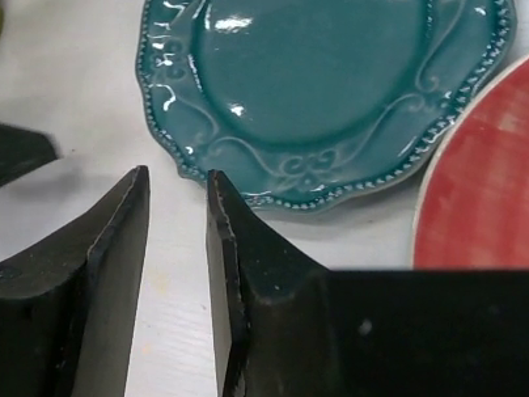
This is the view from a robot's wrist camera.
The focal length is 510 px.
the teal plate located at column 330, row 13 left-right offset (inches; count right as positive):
3.0
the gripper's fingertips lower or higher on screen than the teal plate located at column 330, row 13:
lower
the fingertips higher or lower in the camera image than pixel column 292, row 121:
lower
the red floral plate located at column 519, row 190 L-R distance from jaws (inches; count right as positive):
5.2
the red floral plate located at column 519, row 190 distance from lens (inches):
7.9
